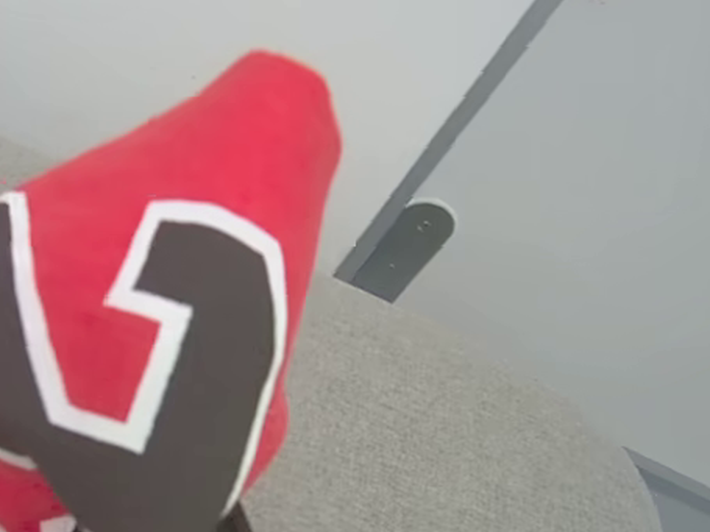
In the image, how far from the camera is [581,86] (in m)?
0.604

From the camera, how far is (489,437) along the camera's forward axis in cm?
39.2

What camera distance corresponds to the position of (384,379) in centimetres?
37.7

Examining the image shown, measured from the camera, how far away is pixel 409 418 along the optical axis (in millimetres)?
370

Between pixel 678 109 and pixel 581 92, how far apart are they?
0.067 m

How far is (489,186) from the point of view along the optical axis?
2.158ft

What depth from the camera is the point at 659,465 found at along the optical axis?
0.895 metres

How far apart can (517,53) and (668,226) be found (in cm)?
22.9

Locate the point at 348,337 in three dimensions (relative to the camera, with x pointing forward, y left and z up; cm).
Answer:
(38.4, 0.3, -3.5)

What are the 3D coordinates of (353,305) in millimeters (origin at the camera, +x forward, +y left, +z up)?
(400, 1, -20)

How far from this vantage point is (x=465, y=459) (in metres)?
0.374

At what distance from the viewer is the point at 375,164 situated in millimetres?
577

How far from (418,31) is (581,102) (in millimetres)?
162

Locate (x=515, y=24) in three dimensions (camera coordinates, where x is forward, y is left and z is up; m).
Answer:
(0.503, -0.088, 0.138)

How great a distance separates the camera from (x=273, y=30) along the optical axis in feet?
1.648

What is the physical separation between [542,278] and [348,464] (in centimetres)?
42.7
